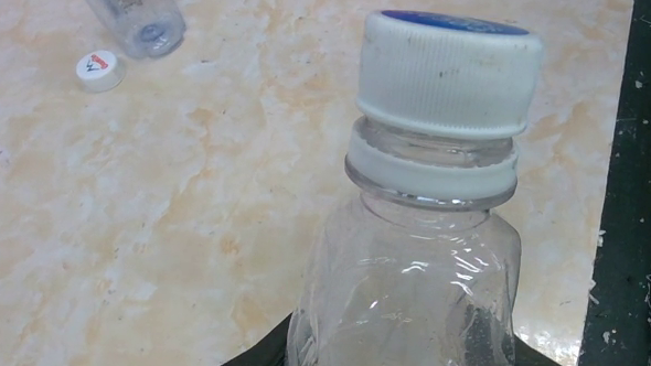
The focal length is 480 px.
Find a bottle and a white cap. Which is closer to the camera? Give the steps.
Bottle: pixel (401, 359), depth ≈ 8.7 cm
White cap: pixel (102, 71), depth ≈ 35.3 cm
Comparison: 8.7 < 35.3
Answer: bottle
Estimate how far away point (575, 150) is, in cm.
30.1
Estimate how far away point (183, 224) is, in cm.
29.9
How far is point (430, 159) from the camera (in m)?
0.079
